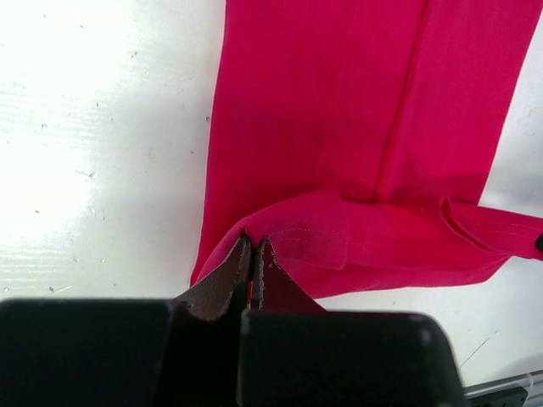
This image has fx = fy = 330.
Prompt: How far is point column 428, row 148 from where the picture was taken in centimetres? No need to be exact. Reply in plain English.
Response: From where the picture was taken, point column 428, row 148 is about 27 cm away.

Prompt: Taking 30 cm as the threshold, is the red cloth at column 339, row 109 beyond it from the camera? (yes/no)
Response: no

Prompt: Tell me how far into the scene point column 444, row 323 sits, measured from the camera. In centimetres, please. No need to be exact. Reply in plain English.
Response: Point column 444, row 323 sits 36 cm from the camera.

